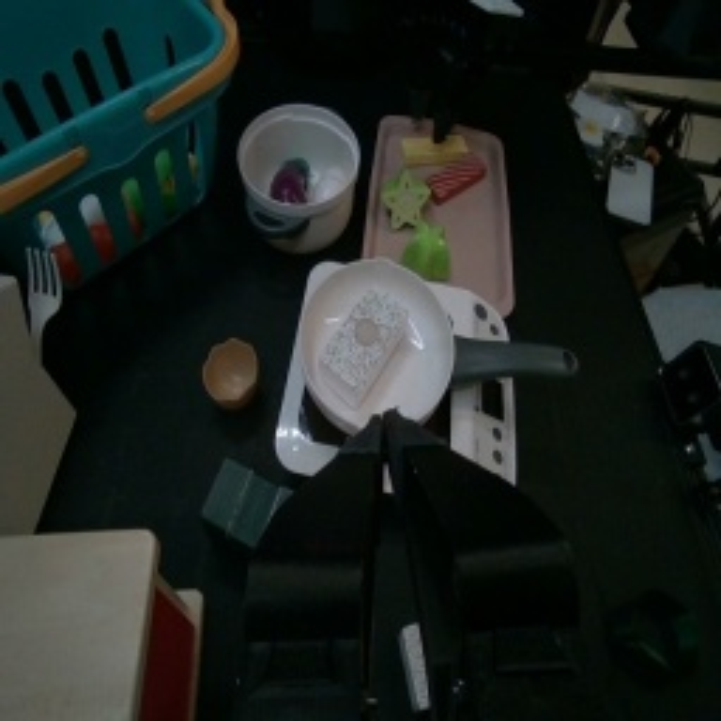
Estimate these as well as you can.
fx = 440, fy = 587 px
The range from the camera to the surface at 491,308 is 0.391 metres.
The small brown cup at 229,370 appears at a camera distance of 0.363 metres.
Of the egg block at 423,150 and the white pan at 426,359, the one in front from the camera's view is the white pan.
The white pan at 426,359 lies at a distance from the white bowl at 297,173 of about 0.227 metres.
